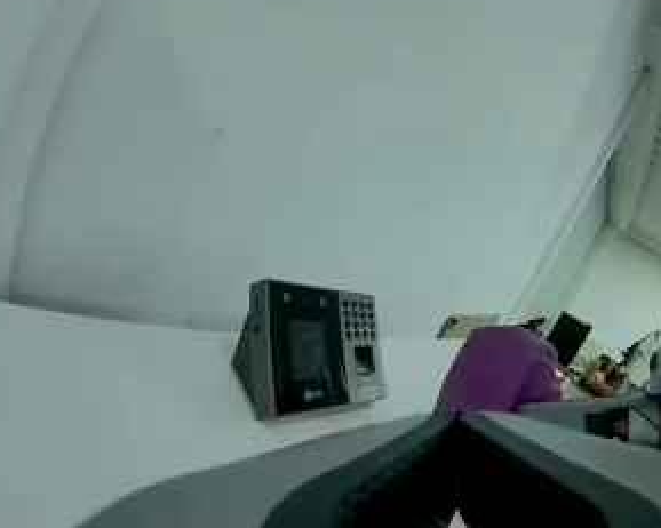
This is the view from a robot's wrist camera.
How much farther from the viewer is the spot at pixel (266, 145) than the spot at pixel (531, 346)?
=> 19.0cm
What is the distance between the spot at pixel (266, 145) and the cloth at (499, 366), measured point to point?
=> 36.5cm
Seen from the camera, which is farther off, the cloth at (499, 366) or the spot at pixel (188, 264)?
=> the spot at pixel (188, 264)
